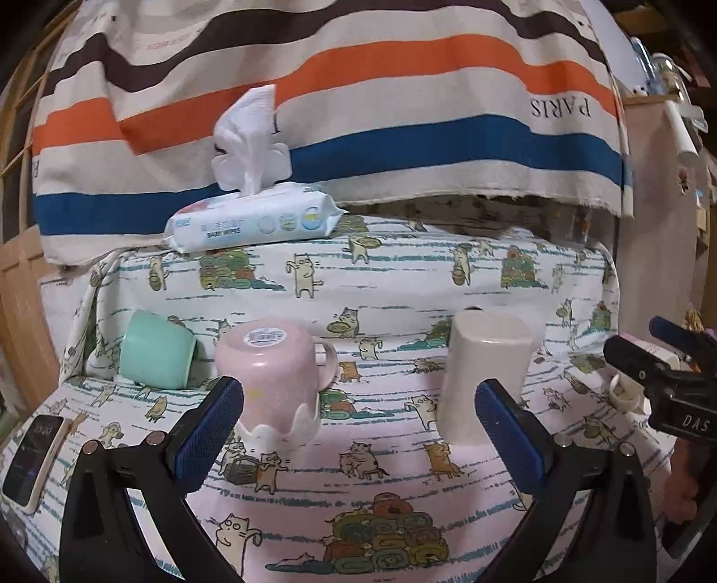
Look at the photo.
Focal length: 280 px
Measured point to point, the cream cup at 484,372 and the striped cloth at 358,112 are 34.4 cm apart.
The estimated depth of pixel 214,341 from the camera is 32.2 cm.
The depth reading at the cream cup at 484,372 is 18.1 cm.
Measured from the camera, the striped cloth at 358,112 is 31.0 cm away.
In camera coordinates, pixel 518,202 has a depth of 49.3 cm.
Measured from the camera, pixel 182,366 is 26.8 cm away.
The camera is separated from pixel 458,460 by 18.6 cm.
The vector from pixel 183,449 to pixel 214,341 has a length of 29.5 cm.
